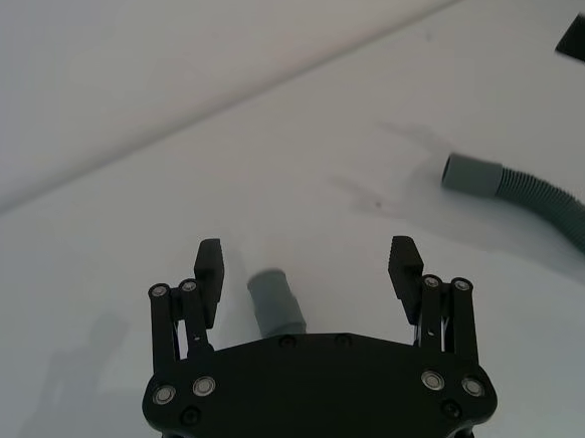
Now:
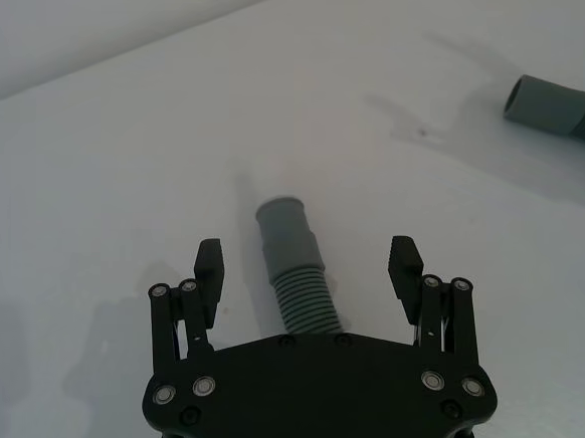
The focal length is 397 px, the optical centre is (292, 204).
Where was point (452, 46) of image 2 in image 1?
[396, 132]
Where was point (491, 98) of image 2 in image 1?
[430, 172]
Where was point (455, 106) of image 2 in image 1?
[403, 181]
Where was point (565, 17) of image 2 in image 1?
[484, 99]
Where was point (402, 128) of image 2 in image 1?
[361, 203]
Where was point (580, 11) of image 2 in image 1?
[495, 94]
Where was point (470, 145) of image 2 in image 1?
[417, 212]
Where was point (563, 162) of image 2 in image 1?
[494, 218]
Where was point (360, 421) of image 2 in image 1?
on the gripper
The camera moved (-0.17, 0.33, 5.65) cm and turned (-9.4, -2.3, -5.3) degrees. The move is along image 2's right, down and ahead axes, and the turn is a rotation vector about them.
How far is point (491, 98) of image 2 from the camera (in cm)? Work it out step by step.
Match in image 1: (430, 172)
Lens distortion: small
Corrected for the turn = (430, 172) rotated by (9.4, 2.3, 5.3) degrees = (457, 118)
Parallax in x = 457 − 491 = -34 px
Pixels from centre = 457 − 292 = 165 px
Depth = (focal length × move right − pixels from centre × move ahead) ÷ parallax = (397 × (-0.17) − 165 × 5.65) ÷ (-34) = (-67.49 − 932.25) ÷ (-34) = -999.74 ÷ (-34) = 29.4 cm
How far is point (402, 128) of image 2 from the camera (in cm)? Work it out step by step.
Match in image 1: (361, 203)
Lens distortion: small
Corrected for the turn = (361, 203) rotated by (9.4, 2.3, 5.3) degrees = (381, 144)
Parallax in x = 381 − 402 = -21 px
Pixels from centre = 381 − 292 = 89 px
Depth = (focal length × move right − pixels from centre × move ahead) ÷ parallax = (397 × (-0.17) − 89 × 5.65) ÷ (-21) = (-67.49 − 502.85) ÷ (-21) = -570.34 ÷ (-21) = 27.2 cm
